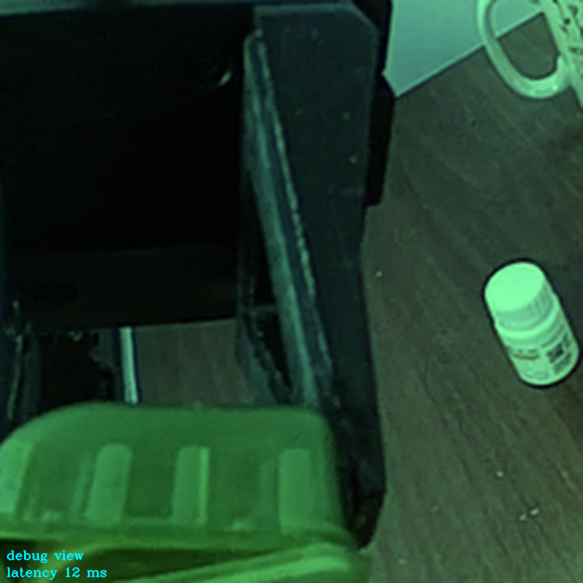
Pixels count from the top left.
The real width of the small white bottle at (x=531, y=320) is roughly 0.034 meters.
